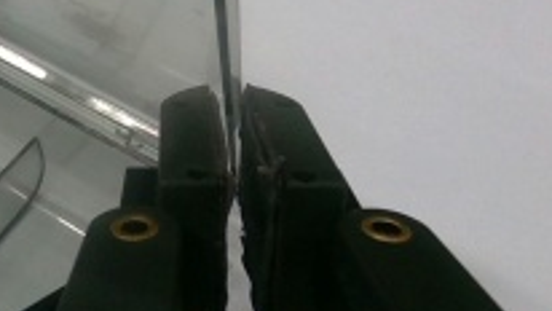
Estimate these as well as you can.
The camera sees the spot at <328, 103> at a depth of 8.7 inches.
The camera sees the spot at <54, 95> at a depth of 5.7 inches.
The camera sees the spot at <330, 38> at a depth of 9.4 inches.
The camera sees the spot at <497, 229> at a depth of 8.0 inches.
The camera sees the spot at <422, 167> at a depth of 8.3 inches.
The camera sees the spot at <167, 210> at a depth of 2.9 inches.
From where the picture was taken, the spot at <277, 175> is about 3.2 inches away.
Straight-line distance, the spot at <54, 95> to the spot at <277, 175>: 3.5 inches.
